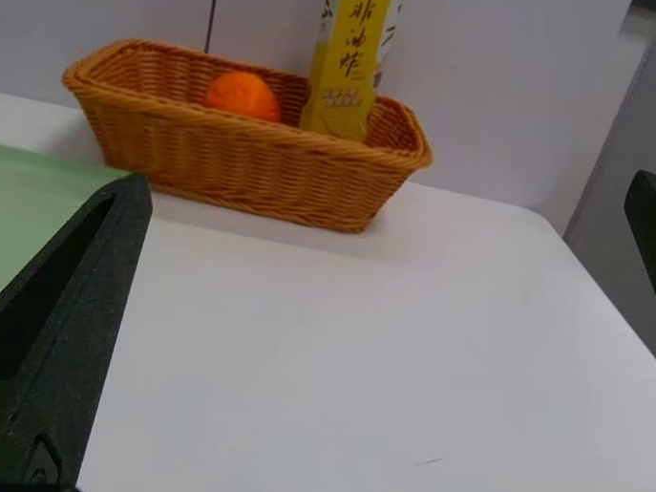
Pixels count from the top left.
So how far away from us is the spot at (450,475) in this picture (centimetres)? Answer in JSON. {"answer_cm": 31.1}
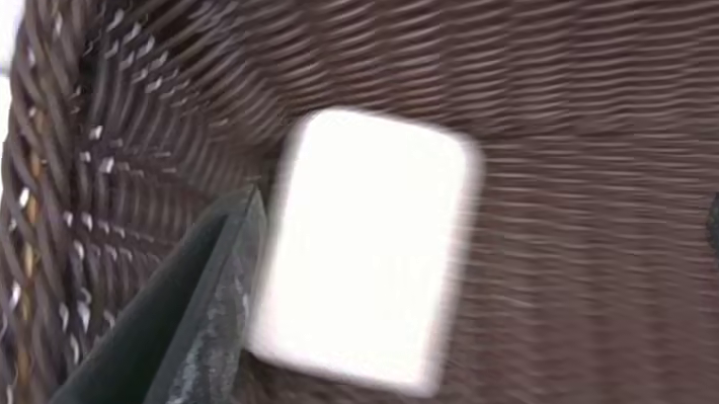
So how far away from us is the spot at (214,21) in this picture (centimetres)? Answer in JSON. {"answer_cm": 21.2}
